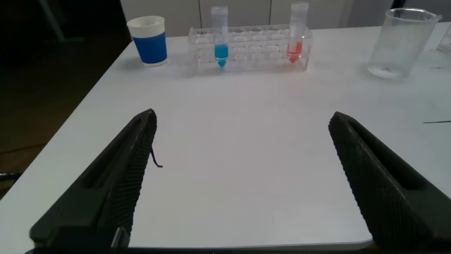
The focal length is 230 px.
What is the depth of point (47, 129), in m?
1.568
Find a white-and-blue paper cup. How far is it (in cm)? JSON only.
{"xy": [146, 27], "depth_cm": 45.2}
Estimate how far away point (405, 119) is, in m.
0.339
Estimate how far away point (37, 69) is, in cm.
230.7
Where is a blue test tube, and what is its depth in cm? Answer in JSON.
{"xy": [220, 10], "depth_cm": 41.4}
